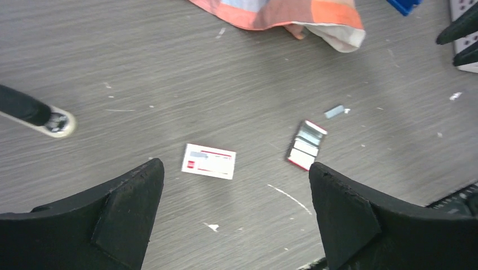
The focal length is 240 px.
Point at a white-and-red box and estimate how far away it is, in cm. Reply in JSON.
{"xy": [208, 161], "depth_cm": 33.1}
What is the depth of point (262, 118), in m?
0.37
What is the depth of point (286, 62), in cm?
39.4
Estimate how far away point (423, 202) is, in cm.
39.8
